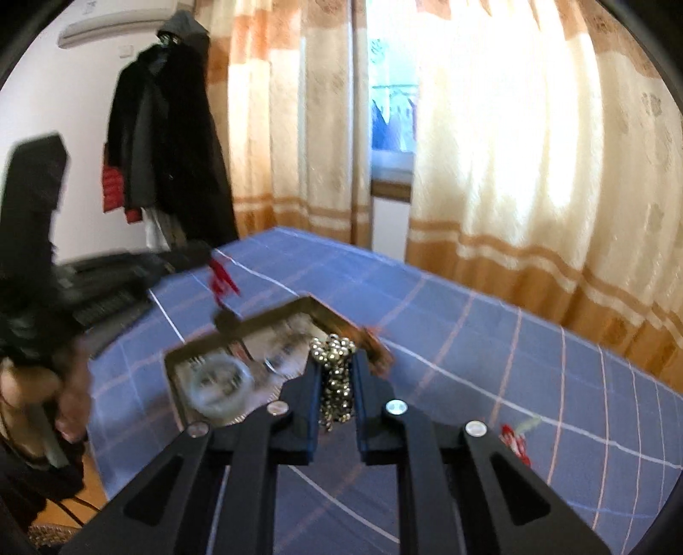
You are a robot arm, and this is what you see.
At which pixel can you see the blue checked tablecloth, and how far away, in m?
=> <469, 341>, 0.304 metres
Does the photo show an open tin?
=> Yes
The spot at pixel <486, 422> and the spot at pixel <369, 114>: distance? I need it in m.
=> About 0.868 metres
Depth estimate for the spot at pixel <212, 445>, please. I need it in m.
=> About 0.061 metres
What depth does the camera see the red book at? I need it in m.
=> No red book in this image
